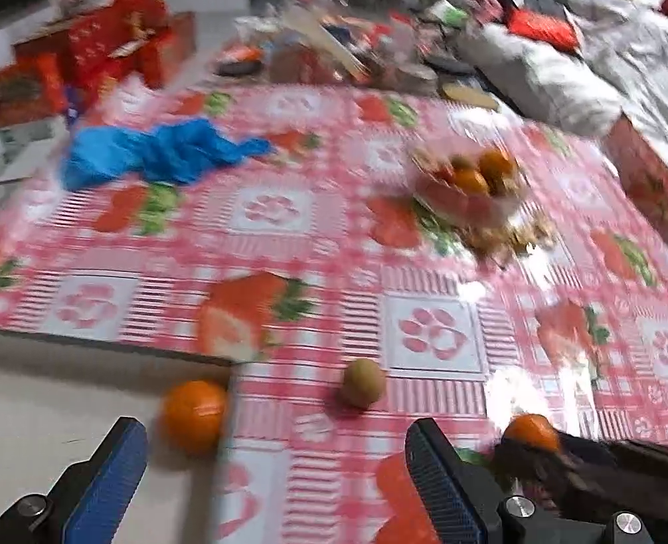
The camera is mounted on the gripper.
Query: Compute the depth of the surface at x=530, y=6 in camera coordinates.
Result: ~2021 mm
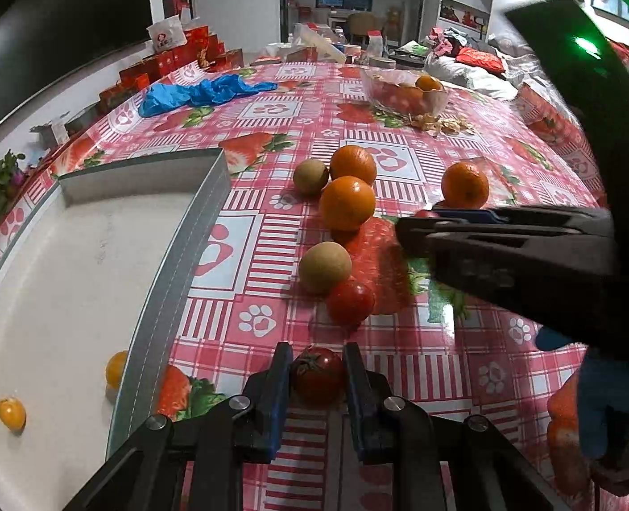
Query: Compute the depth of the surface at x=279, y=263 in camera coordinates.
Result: ~161 mm
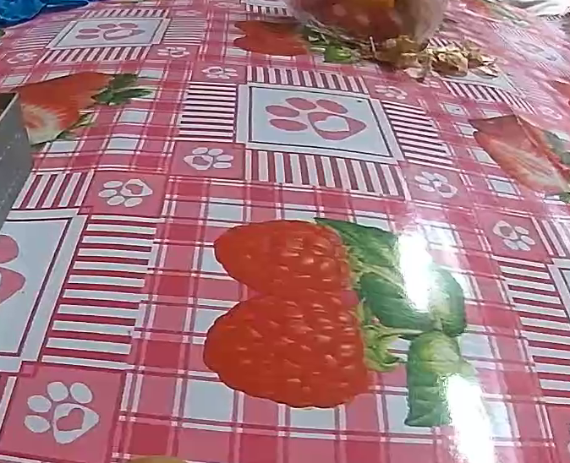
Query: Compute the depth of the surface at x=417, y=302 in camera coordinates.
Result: ~167 mm
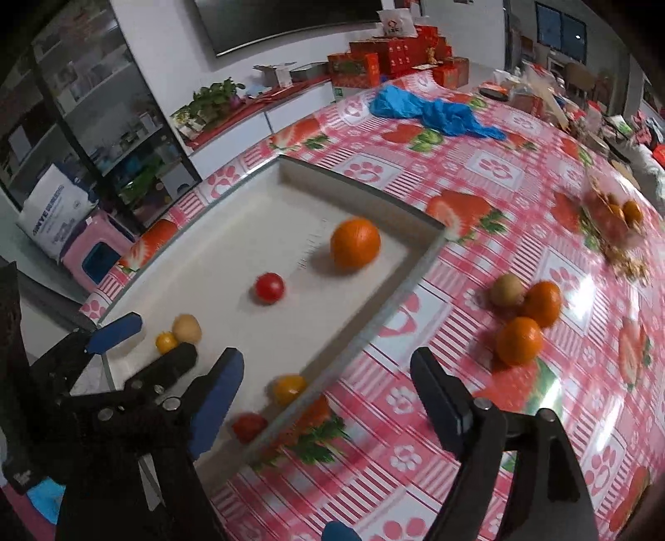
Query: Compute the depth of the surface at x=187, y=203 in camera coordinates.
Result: ~262 mm
